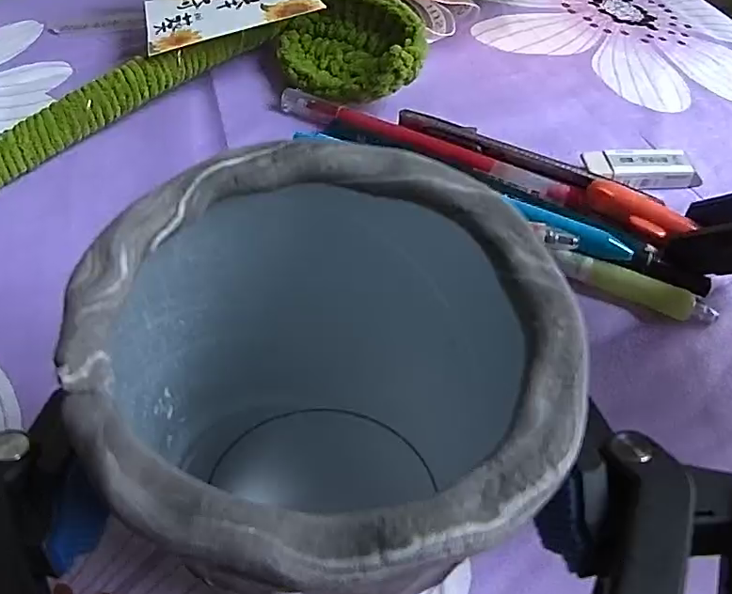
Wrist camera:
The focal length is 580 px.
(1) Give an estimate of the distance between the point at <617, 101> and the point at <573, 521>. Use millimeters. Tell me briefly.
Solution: It comes to 268 mm.
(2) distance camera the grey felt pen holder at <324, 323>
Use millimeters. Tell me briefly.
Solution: 120 mm.
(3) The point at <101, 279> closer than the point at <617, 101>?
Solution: yes
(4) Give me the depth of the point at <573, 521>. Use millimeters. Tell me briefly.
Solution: Somewhere near 78 mm.
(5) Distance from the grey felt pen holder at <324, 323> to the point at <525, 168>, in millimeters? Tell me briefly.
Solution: My estimate is 152 mm.
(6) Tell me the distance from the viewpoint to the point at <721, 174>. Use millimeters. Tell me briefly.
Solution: Roughly 247 mm.
